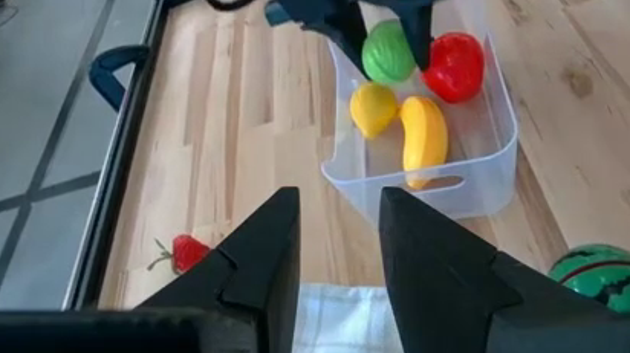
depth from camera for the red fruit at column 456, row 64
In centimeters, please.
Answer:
Roughly 42.5 centimeters from the viewpoint.
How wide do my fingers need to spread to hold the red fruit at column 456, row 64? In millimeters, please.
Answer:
Probably around 50 millimeters.
